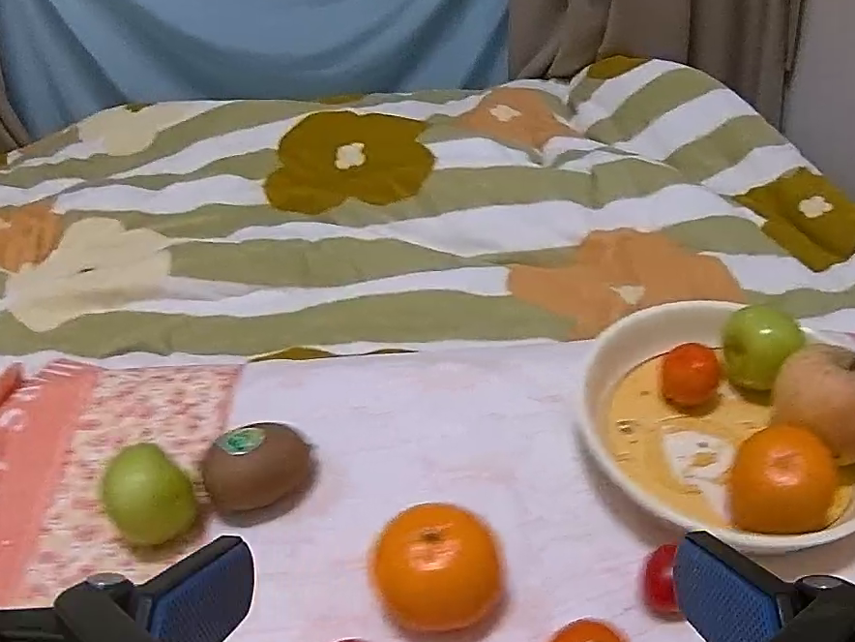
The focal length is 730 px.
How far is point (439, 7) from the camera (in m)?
1.409
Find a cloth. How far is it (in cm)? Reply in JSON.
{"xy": [436, 414], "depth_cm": 43.2}
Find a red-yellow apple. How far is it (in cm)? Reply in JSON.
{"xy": [835, 401], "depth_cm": 34.7}
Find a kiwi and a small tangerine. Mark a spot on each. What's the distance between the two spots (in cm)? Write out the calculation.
Kiwi: pixel (257, 466), depth ≈ 36.1 cm
Small tangerine: pixel (691, 375), depth ≈ 41.0 cm
Offset across the image ≈ 24.3 cm
Depth offset = 41.0 - 36.1 = 4.9 cm
Straight-line distance = sqrt(offset across the image^2 + depth offset^2) = sqrt(24.3^2 + 4.9^2) = 24.8 cm
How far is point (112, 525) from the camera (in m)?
0.367
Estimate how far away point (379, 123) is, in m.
1.052
